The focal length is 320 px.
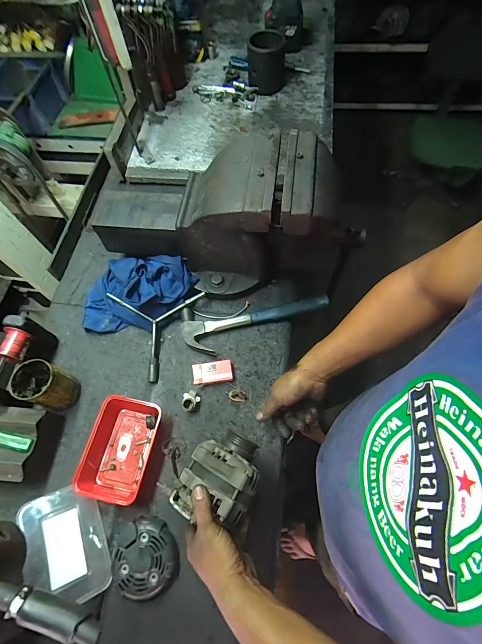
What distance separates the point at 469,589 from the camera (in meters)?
0.20

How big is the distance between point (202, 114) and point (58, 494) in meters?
1.08

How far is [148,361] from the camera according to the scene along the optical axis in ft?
2.32

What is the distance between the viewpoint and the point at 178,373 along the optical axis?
69.9 centimetres

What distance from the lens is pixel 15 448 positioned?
556 mm

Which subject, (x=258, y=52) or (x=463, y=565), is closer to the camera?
(x=463, y=565)

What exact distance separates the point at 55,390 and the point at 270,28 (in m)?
1.21

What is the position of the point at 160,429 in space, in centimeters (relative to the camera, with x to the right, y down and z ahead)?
(-16.3, 21.7, 64.9)

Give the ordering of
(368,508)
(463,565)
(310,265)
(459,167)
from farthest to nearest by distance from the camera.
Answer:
1. (459,167)
2. (310,265)
3. (368,508)
4. (463,565)

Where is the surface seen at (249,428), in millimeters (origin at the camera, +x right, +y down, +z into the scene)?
(16, 213, 644)

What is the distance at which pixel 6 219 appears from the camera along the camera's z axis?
0.77 m

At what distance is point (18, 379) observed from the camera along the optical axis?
0.59m

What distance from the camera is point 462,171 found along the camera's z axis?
1769 millimetres

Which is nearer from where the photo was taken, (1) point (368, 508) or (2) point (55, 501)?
(1) point (368, 508)

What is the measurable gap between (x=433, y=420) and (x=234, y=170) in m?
0.49

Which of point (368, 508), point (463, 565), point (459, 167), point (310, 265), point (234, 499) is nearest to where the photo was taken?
point (463, 565)

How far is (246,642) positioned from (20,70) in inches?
67.83

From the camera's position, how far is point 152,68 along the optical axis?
911mm

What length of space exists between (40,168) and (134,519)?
1.01 m

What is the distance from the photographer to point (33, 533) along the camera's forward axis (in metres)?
0.53

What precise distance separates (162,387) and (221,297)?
0.24m

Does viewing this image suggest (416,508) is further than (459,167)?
No

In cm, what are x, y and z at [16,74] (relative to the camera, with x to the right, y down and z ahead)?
(-81.9, -90.1, 116.7)
